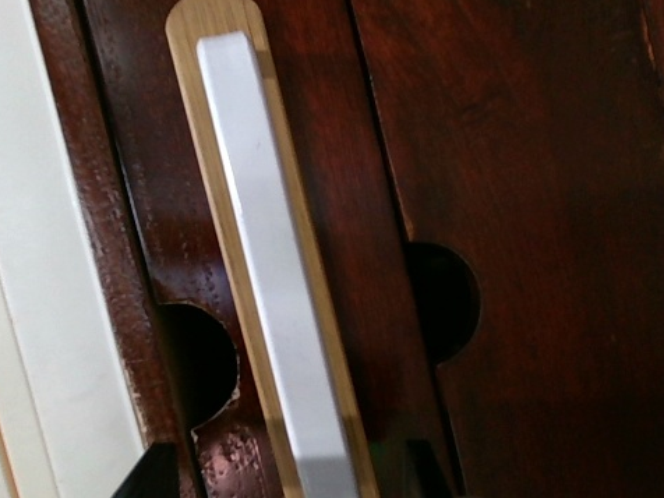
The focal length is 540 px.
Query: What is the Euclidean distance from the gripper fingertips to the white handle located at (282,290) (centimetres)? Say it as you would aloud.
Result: five centimetres
